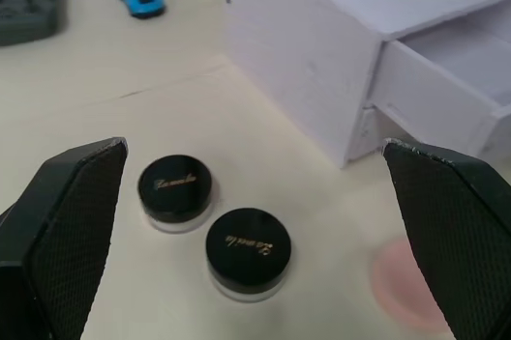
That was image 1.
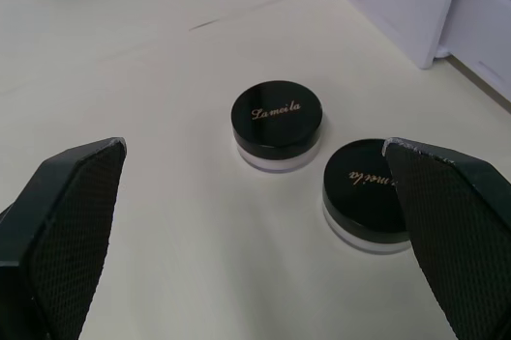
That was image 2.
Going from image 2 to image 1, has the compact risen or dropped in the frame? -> Dropped
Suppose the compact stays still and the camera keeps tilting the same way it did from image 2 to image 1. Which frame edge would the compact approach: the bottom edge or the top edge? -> The bottom edge
